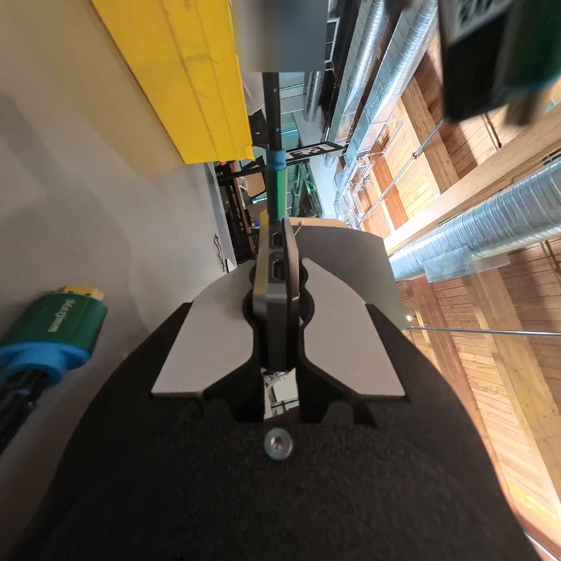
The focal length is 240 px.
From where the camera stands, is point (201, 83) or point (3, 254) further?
point (201, 83)

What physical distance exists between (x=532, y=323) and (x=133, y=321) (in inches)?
151.42

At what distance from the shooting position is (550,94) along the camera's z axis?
71.33 inches

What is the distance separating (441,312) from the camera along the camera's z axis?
4.01 m

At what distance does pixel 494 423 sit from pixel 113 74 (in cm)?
521.4

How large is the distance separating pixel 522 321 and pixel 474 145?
212.7 centimetres

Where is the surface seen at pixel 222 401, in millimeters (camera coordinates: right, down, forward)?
(-15, 31, 60)

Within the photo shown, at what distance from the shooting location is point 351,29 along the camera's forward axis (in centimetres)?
388.4

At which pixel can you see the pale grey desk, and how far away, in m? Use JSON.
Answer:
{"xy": [100, 212], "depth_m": 0.127}

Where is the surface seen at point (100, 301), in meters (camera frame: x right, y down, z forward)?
(-0.068, 0.008, 0.088)

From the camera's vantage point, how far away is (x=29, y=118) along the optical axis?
9.7 cm

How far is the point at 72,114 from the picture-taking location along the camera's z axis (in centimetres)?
12.4

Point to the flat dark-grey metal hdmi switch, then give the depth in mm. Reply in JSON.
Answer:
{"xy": [274, 291], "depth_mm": 84}

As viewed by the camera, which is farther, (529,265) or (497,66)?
(529,265)

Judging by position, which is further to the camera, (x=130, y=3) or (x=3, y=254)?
(x=130, y=3)

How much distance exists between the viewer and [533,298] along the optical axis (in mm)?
2550

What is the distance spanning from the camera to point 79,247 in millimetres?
106

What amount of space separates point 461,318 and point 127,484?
15.059ft

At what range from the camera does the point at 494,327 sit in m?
2.74
